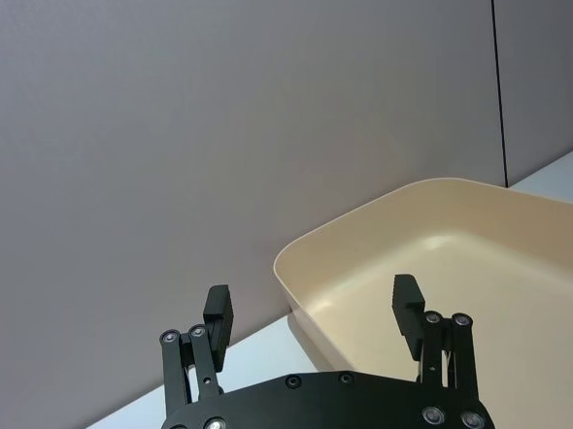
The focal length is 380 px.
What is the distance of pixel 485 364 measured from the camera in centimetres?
29.9

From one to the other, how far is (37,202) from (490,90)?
20.44 inches

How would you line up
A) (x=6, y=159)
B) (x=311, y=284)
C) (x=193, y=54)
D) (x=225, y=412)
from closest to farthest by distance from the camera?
(x=225, y=412)
(x=6, y=159)
(x=193, y=54)
(x=311, y=284)

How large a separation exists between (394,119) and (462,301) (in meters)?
0.208

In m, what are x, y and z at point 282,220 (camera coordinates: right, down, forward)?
(-0.004, 0.007, 0.402)

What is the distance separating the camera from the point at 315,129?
389 millimetres

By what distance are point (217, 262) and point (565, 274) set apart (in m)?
0.333

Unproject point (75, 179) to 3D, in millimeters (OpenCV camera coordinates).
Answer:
(-169, -28, 306)

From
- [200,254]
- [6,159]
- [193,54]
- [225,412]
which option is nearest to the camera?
[225,412]

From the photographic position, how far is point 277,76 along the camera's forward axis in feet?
1.165

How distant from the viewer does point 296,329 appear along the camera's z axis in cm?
40.6

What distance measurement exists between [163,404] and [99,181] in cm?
21.0

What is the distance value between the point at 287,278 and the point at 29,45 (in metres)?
0.288

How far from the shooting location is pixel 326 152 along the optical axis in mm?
404

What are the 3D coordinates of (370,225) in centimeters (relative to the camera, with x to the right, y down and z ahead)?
(9.7, 1.3, 44.0)

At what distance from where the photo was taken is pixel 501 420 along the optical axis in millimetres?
258

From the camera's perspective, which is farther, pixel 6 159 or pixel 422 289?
pixel 422 289

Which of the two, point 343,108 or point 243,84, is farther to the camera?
point 343,108

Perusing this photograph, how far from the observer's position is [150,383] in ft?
1.257

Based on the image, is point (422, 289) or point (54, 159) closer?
point (54, 159)

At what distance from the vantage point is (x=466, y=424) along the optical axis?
4.05 inches

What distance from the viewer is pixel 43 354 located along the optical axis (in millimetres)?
329

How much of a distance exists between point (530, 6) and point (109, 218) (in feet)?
1.818
